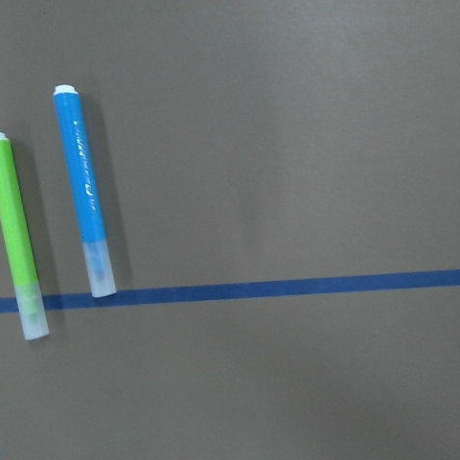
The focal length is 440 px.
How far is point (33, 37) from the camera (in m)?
0.284
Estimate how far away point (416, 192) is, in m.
0.274
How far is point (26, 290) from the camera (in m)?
0.280
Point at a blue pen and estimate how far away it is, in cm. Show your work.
Location: (67, 103)
Endpoints: (63, 84), (105, 296)
Apparent span = √((105 − 63)² + (296 − 84)²) = 216 px
True span ≈ 13.3 cm
Distance from the camera = focal length × true span ÷ apparent span = 440 × 13.3 ÷ 216 = 27.1 cm
